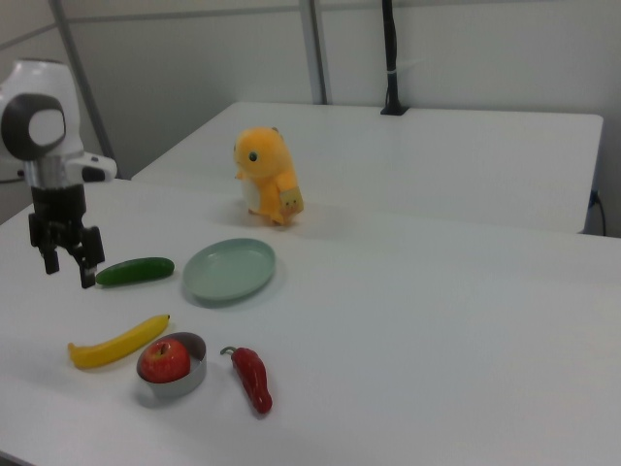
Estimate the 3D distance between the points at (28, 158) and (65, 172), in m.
0.086
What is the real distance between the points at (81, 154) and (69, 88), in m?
0.099
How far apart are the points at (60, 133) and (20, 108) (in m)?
0.071
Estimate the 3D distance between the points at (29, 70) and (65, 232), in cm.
25.0
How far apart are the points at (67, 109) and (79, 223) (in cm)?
17.8
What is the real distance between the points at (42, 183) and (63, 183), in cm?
2.9
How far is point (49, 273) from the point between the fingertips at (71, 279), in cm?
4.5
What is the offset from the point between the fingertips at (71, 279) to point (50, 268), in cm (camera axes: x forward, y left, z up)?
1.4, 4.0, 1.7
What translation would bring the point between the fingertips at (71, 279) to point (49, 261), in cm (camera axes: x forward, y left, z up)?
1.0, 4.0, 2.8
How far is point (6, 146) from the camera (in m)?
0.758
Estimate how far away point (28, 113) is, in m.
0.764
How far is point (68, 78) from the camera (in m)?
0.853
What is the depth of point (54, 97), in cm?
82.9
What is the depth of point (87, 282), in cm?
93.9
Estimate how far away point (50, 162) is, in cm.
86.1
